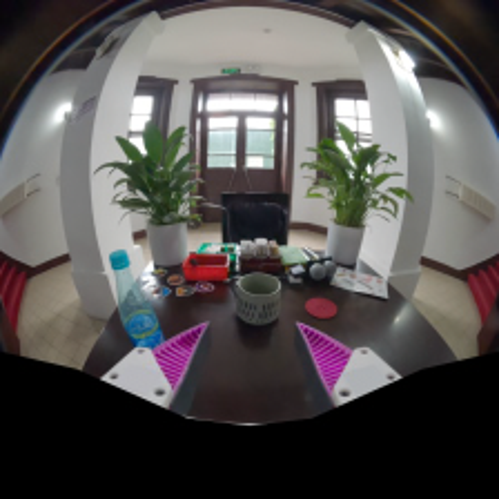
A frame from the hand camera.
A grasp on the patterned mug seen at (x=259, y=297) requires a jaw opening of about 9.7 centimeters.
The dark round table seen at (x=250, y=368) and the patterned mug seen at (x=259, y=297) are 14.6 centimeters apart.
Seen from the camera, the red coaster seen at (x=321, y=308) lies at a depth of 47.5 centimeters.
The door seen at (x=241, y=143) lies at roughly 325.3 centimeters from the camera.
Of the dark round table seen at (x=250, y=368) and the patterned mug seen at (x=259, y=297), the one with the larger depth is the patterned mug.
